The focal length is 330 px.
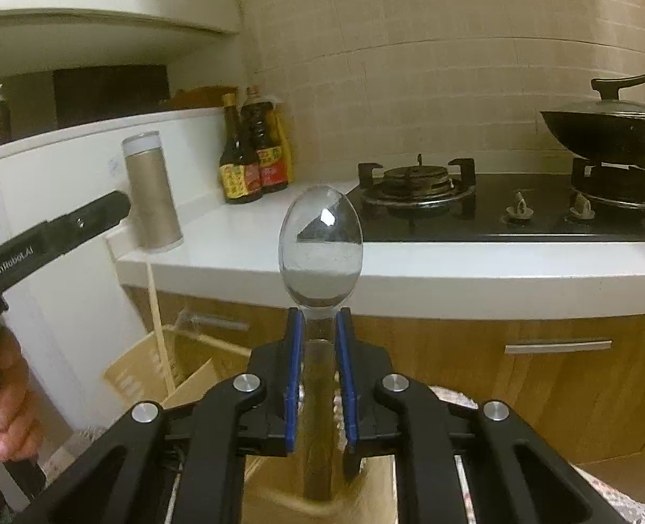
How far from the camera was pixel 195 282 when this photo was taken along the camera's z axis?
450mm

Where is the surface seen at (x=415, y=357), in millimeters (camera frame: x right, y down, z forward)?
(116, 120, 387)

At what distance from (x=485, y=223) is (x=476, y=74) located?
1.700 feet

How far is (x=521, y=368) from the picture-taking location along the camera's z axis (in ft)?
1.096

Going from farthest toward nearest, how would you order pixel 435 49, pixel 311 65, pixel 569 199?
pixel 311 65, pixel 435 49, pixel 569 199

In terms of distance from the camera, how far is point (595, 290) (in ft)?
0.832

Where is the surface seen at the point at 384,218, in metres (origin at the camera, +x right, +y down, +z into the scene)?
(0.094, -0.066, 0.489)

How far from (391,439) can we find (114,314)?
26.39 inches

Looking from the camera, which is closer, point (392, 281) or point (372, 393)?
point (372, 393)

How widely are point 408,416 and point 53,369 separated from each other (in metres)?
0.641

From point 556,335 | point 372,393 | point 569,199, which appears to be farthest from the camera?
point 569,199

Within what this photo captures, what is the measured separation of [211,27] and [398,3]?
1.645 feet

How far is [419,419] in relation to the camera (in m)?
0.066

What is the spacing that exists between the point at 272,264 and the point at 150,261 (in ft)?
0.782

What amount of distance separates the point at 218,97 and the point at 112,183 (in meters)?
0.417

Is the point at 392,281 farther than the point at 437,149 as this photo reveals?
No

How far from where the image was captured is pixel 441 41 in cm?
65.1

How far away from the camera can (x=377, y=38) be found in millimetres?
702

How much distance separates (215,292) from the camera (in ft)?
1.444

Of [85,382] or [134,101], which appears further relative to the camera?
[134,101]

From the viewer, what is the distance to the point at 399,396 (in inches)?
2.90

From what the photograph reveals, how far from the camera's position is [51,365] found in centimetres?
42.0

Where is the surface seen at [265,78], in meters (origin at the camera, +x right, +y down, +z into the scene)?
(-0.167, -0.540, 0.846)
